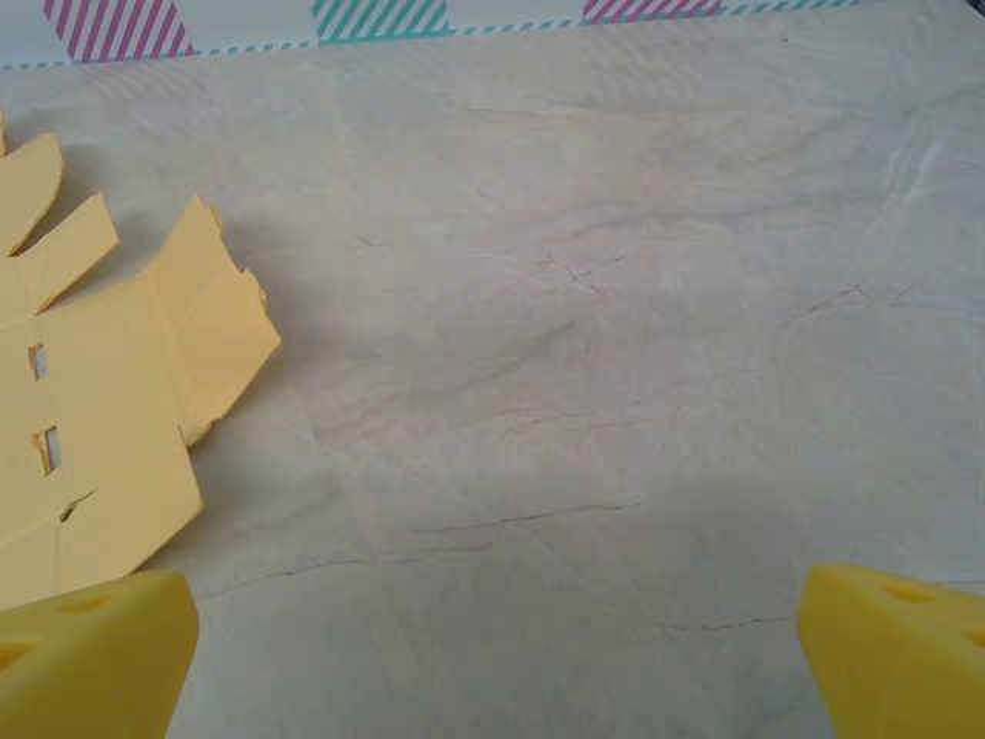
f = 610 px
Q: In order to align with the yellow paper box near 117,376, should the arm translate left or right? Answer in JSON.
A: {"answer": "left"}
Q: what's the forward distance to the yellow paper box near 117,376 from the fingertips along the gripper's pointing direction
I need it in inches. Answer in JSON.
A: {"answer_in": 4.8}
